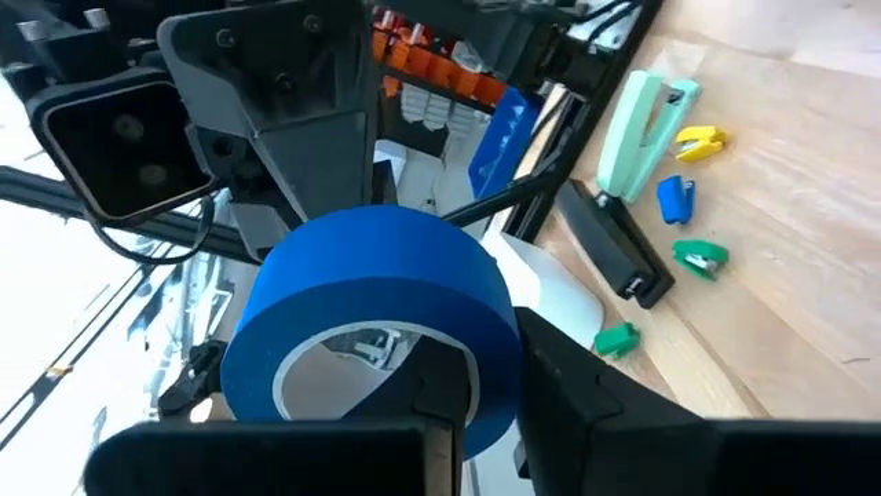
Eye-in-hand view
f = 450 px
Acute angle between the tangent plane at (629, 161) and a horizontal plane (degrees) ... 84°
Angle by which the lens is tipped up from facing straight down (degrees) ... 75°
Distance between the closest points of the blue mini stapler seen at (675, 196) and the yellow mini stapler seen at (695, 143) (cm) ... 1.6 cm
